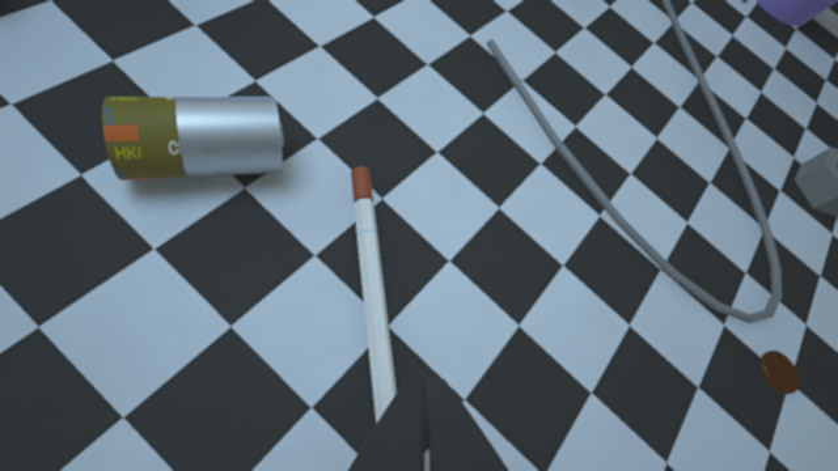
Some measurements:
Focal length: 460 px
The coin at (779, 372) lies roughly 6.8 inches from the fingertips.
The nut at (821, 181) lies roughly 10.4 inches from the fingertips.
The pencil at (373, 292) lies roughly 1.7 inches from the fingertips.
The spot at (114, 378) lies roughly 3.5 inches from the fingertips.
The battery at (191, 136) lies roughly 4.0 inches from the fingertips.
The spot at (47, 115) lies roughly 6.1 inches from the fingertips.
